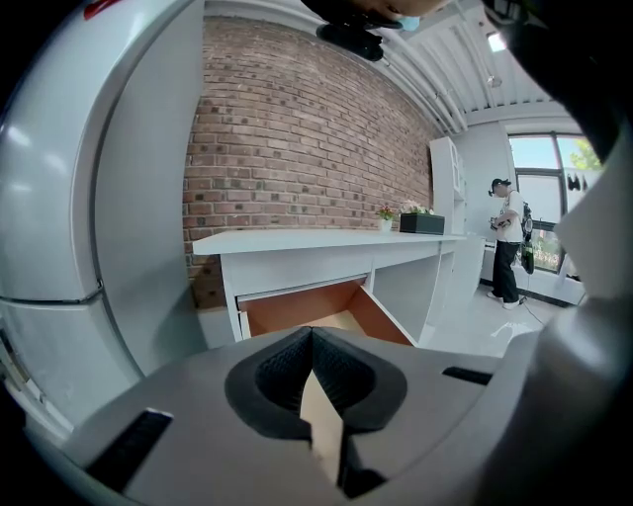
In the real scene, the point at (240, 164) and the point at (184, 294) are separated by 65.7 centimetres, point to point.
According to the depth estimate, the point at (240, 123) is 59.0 centimetres from the camera.
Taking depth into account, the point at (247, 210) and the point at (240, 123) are 48.6 centimetres apart.
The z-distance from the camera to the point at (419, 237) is 35.2 centimetres.
